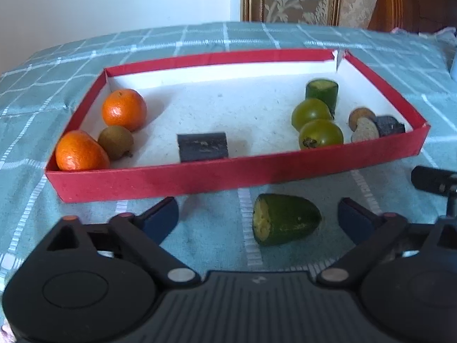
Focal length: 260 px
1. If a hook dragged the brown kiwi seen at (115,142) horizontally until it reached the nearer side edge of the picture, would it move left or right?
Left.
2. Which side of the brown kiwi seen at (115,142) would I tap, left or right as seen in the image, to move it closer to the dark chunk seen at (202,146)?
Left.
